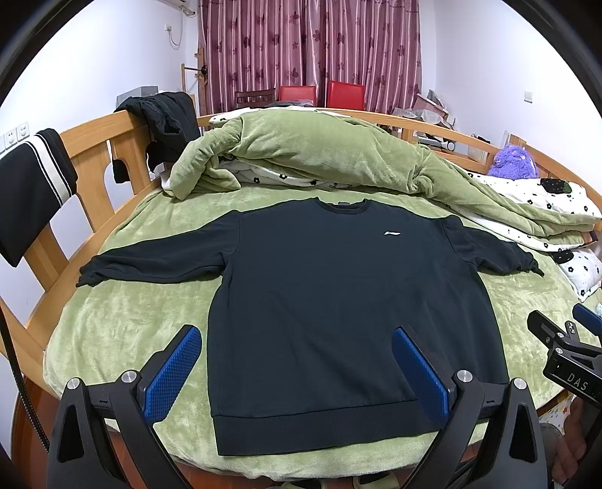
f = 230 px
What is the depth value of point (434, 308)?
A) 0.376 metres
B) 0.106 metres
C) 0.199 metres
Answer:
A
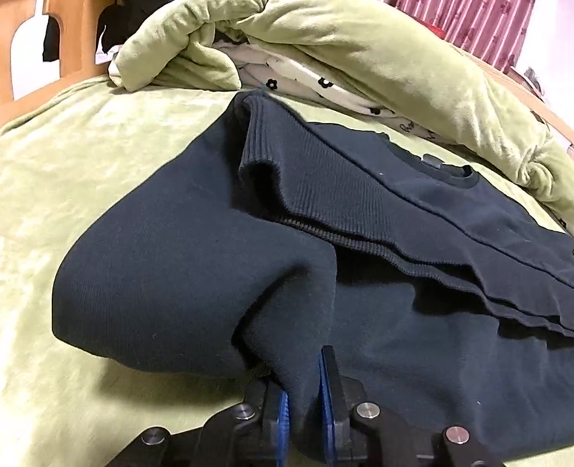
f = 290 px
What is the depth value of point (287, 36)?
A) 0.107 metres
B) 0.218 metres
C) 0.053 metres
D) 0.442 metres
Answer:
D
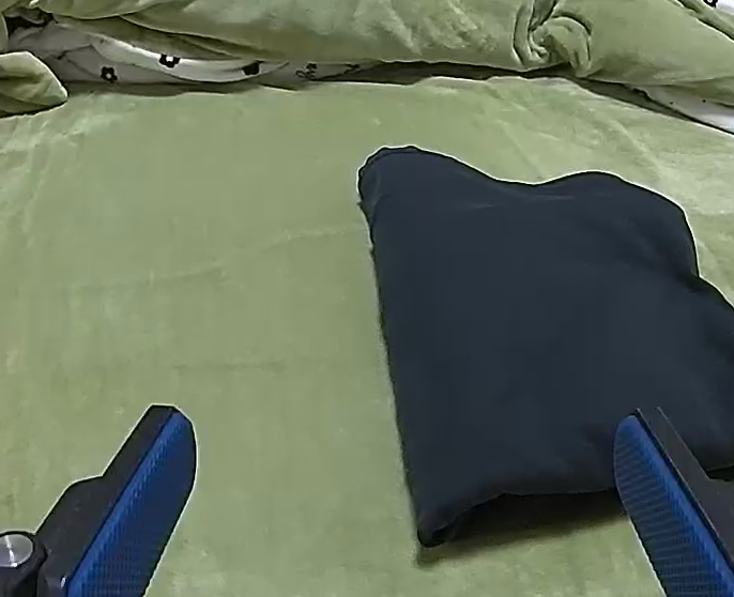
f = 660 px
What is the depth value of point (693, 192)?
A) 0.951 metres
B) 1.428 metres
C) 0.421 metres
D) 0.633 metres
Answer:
D
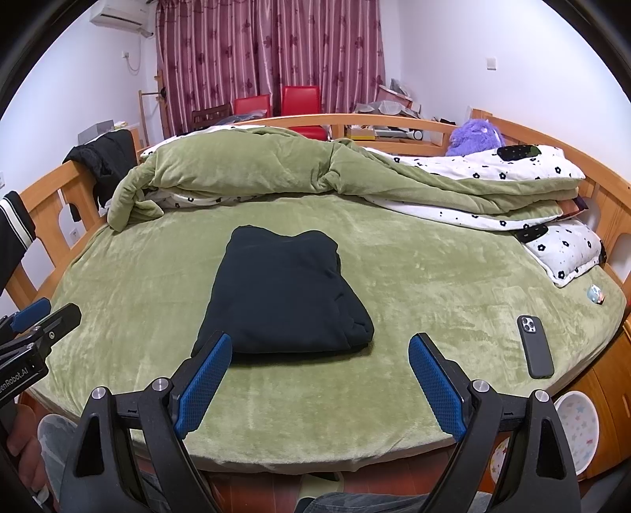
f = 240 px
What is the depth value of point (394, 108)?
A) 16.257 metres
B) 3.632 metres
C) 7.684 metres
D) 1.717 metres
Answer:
D
